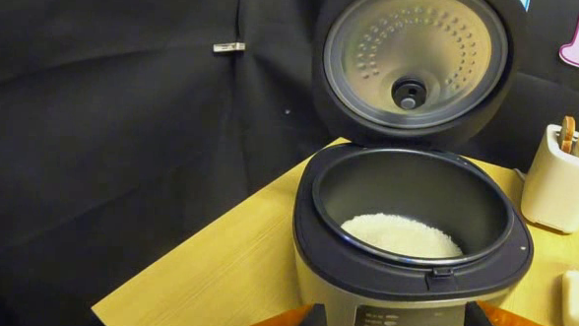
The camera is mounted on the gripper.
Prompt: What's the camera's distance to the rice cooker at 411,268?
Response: 21.5 cm

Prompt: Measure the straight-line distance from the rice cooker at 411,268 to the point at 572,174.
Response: 38.9 cm

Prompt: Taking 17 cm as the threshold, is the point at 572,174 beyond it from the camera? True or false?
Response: true

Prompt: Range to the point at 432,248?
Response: 35.1 cm

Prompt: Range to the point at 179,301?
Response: 34.9 cm

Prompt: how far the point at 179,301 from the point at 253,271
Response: 11.6 cm

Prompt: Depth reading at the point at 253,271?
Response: 40.5 cm

